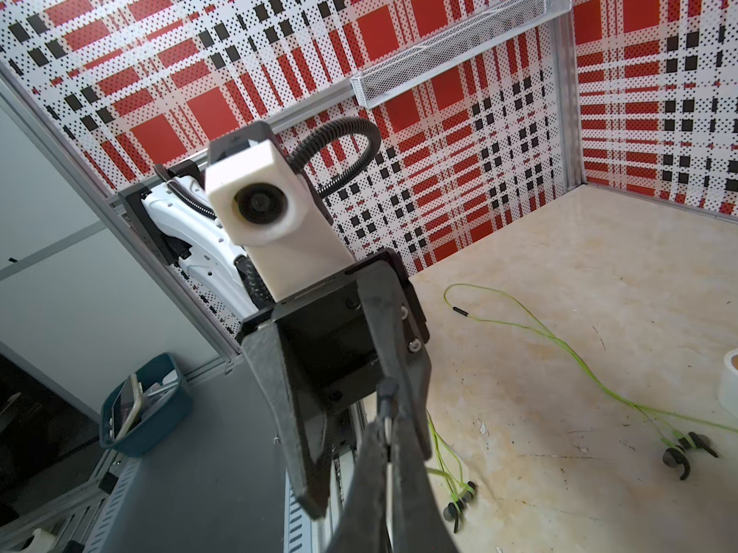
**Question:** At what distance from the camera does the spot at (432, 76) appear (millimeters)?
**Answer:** 614 mm or so.

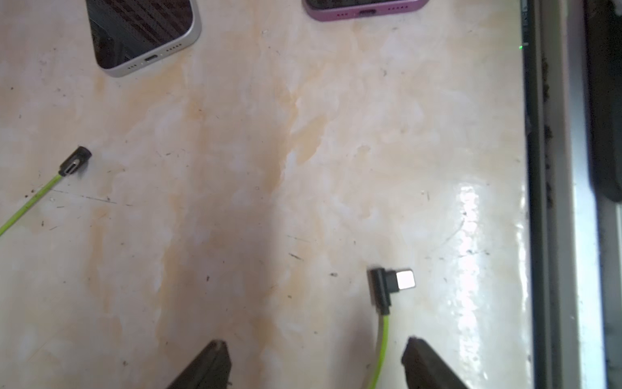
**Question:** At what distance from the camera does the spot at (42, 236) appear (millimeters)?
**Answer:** 172 mm or so.

